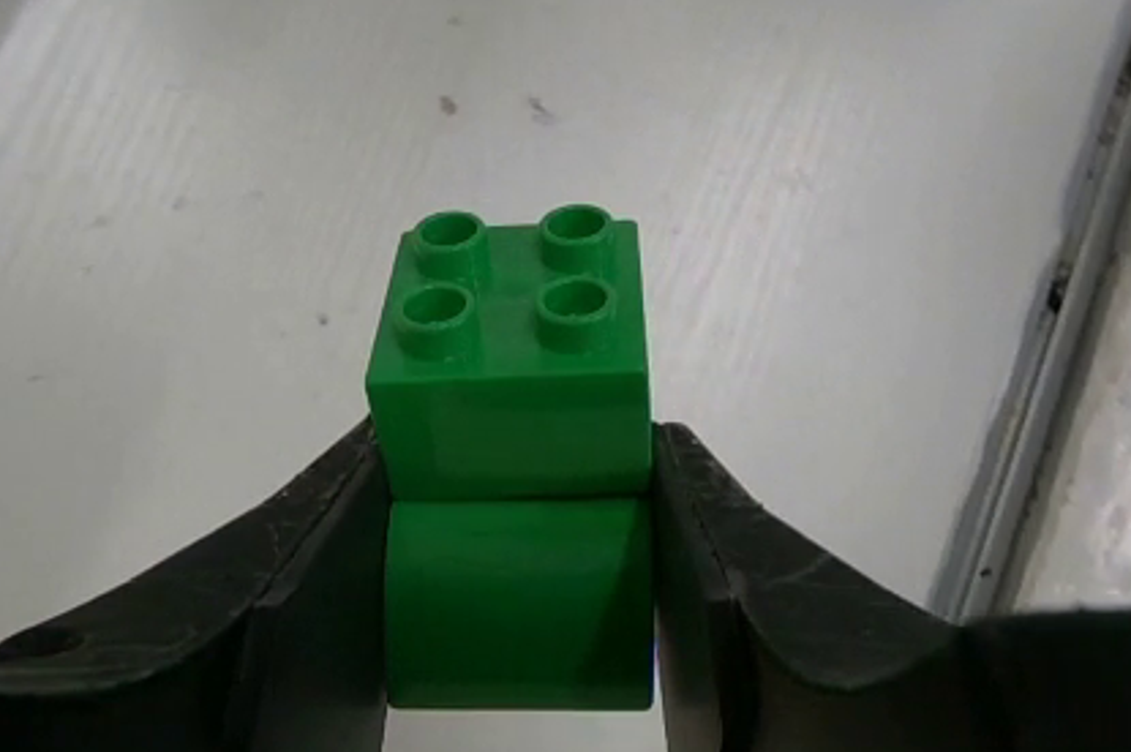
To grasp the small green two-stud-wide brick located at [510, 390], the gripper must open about 3.1 centimeters.
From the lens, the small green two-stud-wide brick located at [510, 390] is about 11.6 centimeters away.
